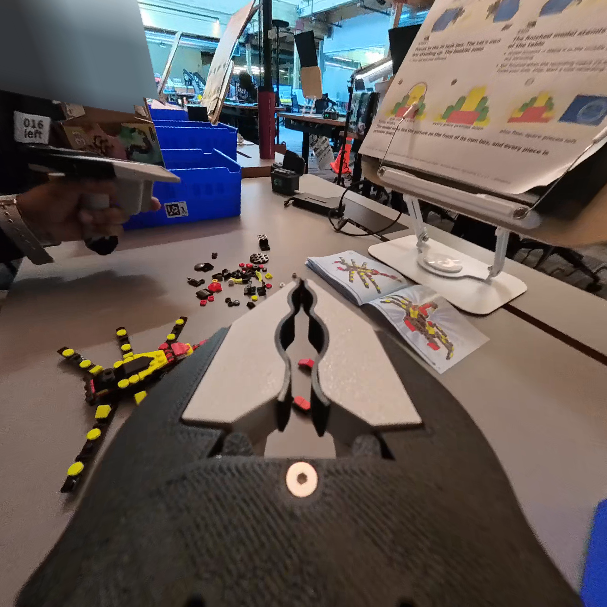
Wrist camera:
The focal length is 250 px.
Input: What is the distance between the camera and the point at (567, 554)?
A) 2.1cm B) 4.1cm C) 16.2cm D) 8.2cm
Output: C)
Input: What is the distance between the camera and the point at (172, 39)?
A) 1982.0cm B) 461.9cm C) 956.8cm
Output: B)
Input: What is the distance between the camera and the point at (356, 433)?
A) 2.0cm B) 6.7cm C) 3.7cm D) 12.3cm
Output: B)
Input: What is the distance between the camera and the point at (548, 393)?
A) 15.5cm B) 25.8cm
Output: B)
Input: What is the distance between the camera and the point at (153, 326)?
A) 94.0cm B) 29.6cm C) 52.8cm D) 16.6cm
Output: B)
